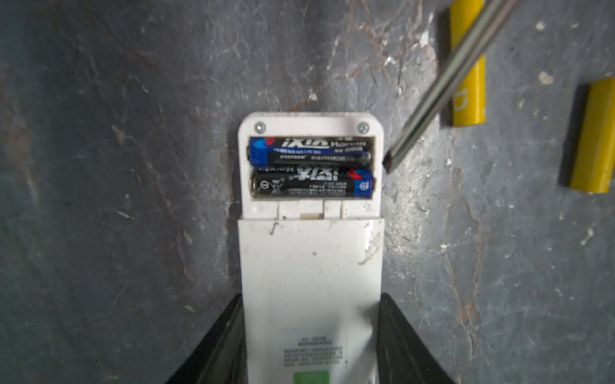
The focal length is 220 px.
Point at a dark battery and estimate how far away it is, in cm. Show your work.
Pixel: (282, 180)
Endpoints: (251, 181), (373, 182)
Span in the image = √((373 − 251)² + (182 − 181)²) = 122 px
Actual span ≈ 4.4 cm
Distance = focal length × actual span ÷ span in the image = 220 × 4.4 ÷ 122 = 7.9 cm
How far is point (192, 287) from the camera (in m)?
0.099
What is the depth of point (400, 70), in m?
0.087
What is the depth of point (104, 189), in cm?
9.0
